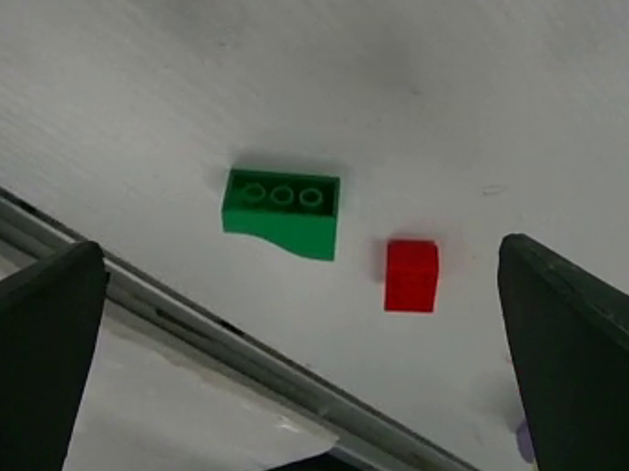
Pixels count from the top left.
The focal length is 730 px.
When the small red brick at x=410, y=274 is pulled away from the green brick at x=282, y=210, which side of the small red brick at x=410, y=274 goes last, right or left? left
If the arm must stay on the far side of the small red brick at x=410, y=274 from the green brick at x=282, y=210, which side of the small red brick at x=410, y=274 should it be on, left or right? right
